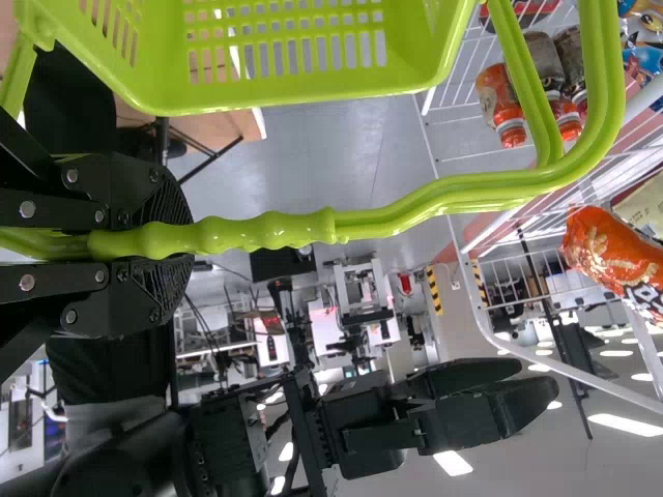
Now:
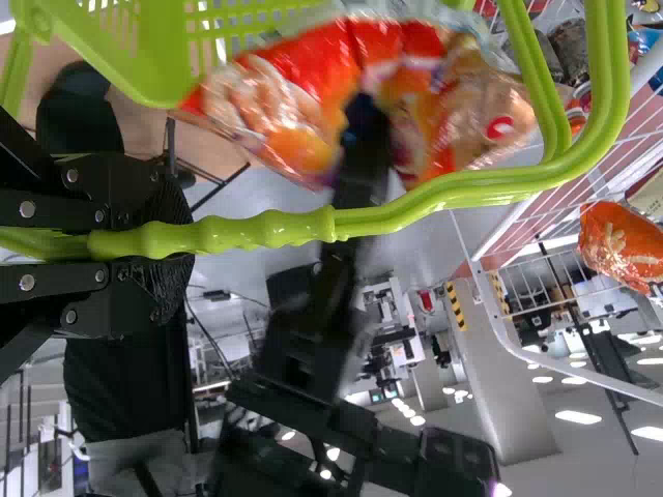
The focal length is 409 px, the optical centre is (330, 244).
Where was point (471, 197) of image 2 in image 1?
moved
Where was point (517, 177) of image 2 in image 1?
moved
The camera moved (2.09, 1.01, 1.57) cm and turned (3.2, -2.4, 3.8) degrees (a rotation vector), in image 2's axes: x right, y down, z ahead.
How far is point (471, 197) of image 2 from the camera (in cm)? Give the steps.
Same point in image 1: it moved, so can't triangulate
Depth ≈ 15.6 cm
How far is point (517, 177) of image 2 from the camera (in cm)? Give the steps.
Same point in image 1: it moved, so can't triangulate
Depth ≈ 15.1 cm
